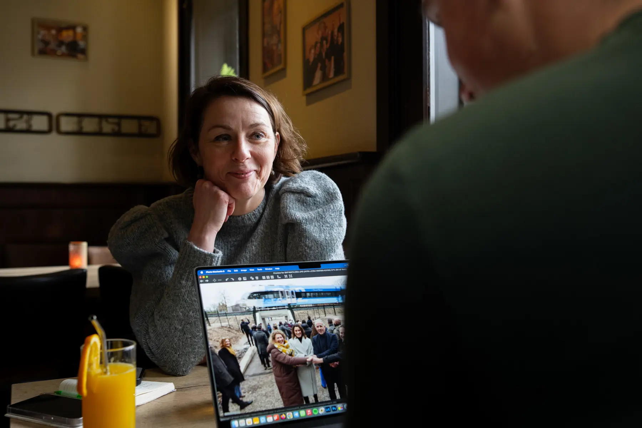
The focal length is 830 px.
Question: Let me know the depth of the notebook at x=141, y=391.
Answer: approximately 1.27 m

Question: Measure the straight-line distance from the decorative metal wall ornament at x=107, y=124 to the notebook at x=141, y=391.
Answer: approximately 3.65 m

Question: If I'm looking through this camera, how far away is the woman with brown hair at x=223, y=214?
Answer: approximately 1.50 m

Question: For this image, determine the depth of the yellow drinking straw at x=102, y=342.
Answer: approximately 1.15 m

